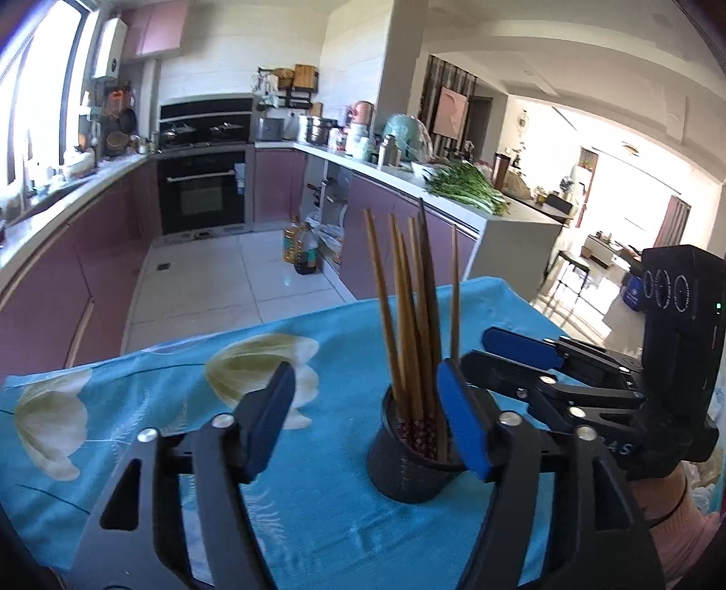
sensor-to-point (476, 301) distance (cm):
47
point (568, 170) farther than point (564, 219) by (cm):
269
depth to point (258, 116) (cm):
212
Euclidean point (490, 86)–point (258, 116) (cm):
360
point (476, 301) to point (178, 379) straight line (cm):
47
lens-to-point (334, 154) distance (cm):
144
